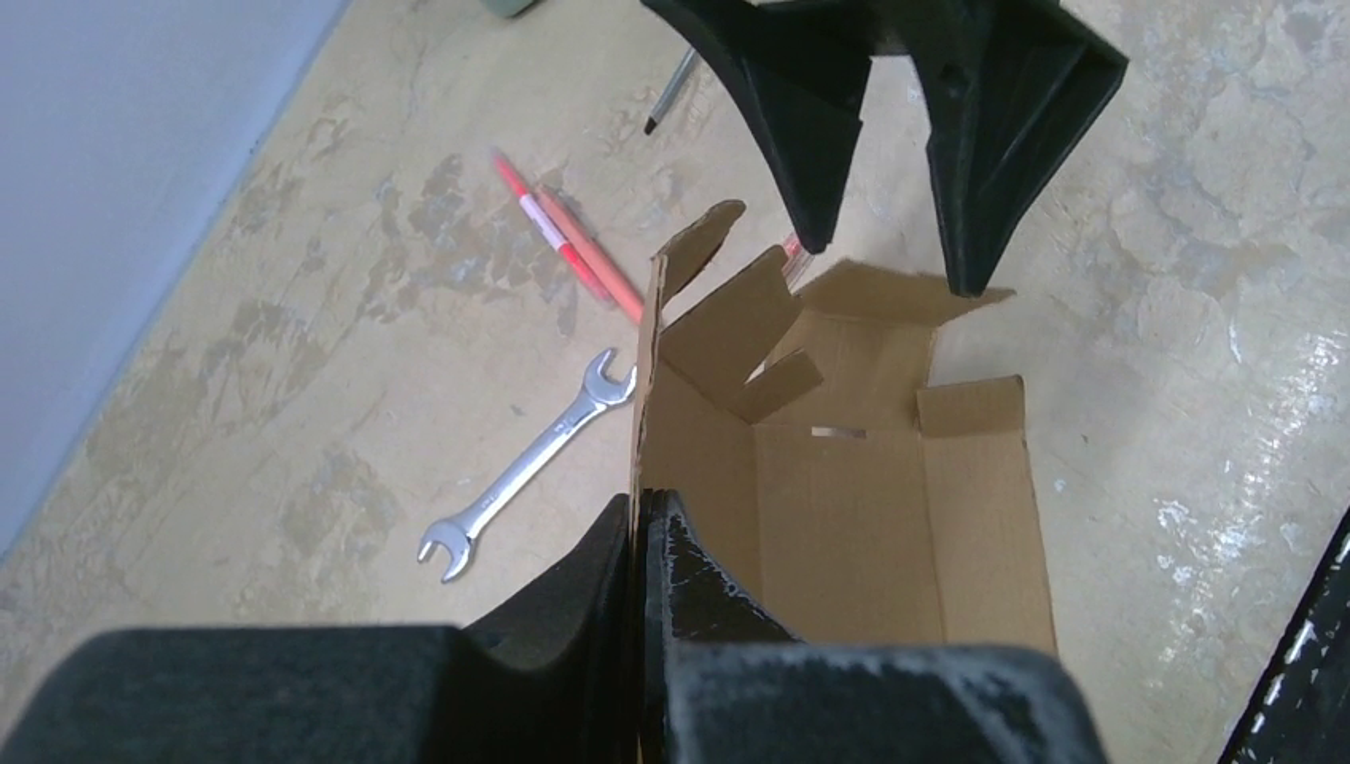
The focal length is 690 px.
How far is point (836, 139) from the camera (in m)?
0.267
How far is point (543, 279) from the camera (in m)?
0.425
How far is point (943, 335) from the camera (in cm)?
34.4
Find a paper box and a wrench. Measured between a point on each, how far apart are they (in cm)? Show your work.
Paper box: at (846, 470), depth ≈ 33.2 cm
Wrench: at (452, 534), depth ≈ 40.0 cm
Gap across the image ≈ 21.9 cm
Depth gap = 40.0 - 33.2 = 6.8 cm
Distance = √(gap across the image² + depth gap²) = √(21.9² + 6.8²) = 22.9 cm
